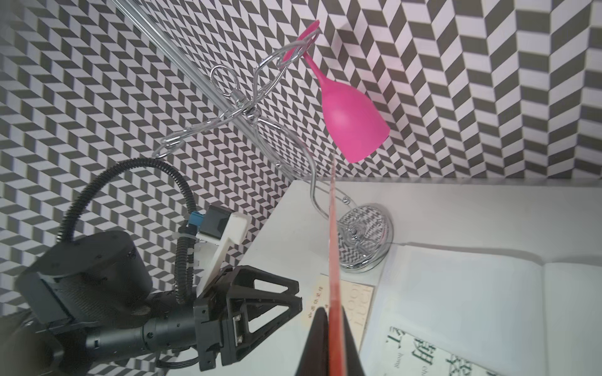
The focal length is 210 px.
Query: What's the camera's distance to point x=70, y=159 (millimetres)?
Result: Its depth is about 483 millimetres.
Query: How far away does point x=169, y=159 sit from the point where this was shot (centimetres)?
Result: I'd say 60.9 centimetres.
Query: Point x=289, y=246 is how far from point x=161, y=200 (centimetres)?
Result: Just about 39.1 centimetres.
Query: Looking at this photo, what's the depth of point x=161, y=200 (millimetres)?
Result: The depth is 602 millimetres.
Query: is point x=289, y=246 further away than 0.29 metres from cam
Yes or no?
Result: yes
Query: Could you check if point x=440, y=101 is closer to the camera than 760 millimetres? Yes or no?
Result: yes
